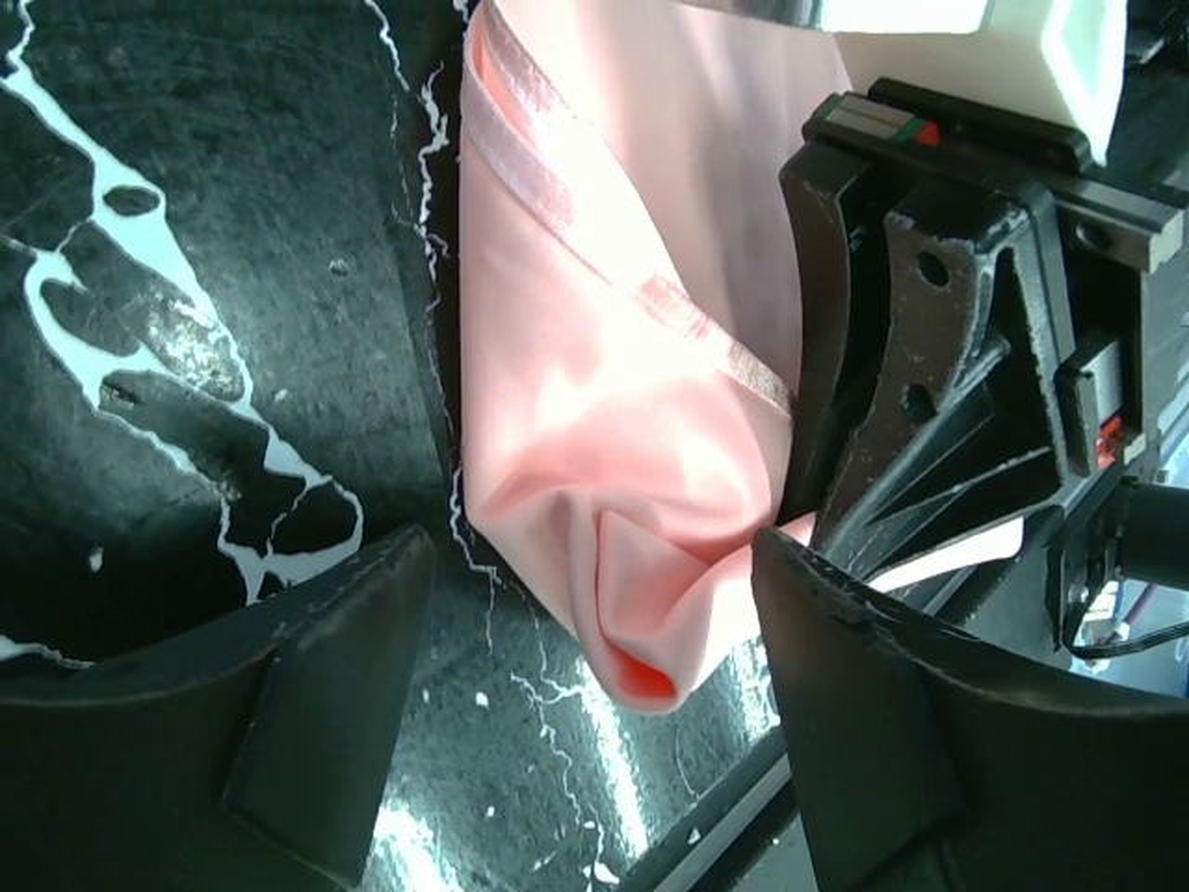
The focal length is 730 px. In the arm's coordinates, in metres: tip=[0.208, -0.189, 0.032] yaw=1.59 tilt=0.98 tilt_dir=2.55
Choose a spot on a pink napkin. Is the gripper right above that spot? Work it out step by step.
Pink napkin: pixel (634, 125)
Where the gripper would land: (553, 536)
Error right in the picture ≈ 0.030 m
Error up in the picture ≈ 0.094 m
Picture right, in the arm's axes = (cos(yaw), sin(yaw)) = (cos(1.59), sin(1.59)) = (-0.019, 1.000)
Picture up, in the arm's axes = (-sin(yaw), cos(yaw)) = (-1.000, -0.019)
Move = error right * picture right + error up * picture up = 0.030 * (-0.019, 1.000) + 0.094 * (-1.000, -0.019) = (-0.095, 0.028) m
Target = tip + move = (0.208, -0.189) + (-0.095, 0.028) = (0.113, -0.161) m
Distance to move = sqrt((-0.095)^2 + 0.028^2) = 0.099 m
Lined up (within 0.02 m)? 0.099 >= 0.02, so no
